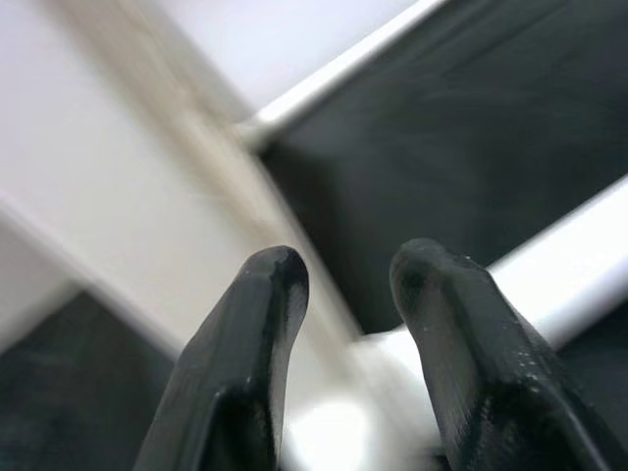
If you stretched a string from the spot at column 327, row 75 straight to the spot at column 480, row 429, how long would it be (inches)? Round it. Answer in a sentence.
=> From the spot at column 327, row 75 to the spot at column 480, row 429 it is 25 inches.
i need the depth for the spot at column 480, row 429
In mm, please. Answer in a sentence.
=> The range from the camera to the spot at column 480, row 429 is 62 millimeters.
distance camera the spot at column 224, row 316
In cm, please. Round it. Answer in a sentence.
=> The z-distance from the camera to the spot at column 224, row 316 is 7 centimeters.
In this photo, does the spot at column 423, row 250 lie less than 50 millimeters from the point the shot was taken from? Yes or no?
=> No.
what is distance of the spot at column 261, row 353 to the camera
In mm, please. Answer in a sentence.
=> From the viewpoint of this photo, the spot at column 261, row 353 is 61 millimeters away.
